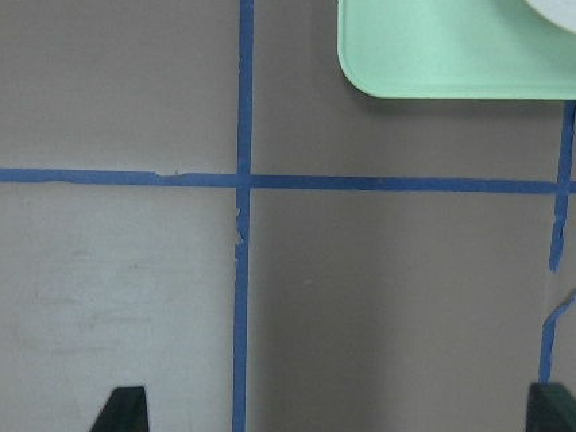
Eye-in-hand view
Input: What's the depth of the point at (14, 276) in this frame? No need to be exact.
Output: Estimated at 46 centimetres.
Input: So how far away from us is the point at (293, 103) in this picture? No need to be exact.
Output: About 45 centimetres from the camera.
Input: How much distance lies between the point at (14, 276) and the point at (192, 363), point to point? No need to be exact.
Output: Somewhere around 14 centimetres.
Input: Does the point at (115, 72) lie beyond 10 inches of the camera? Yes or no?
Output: Yes
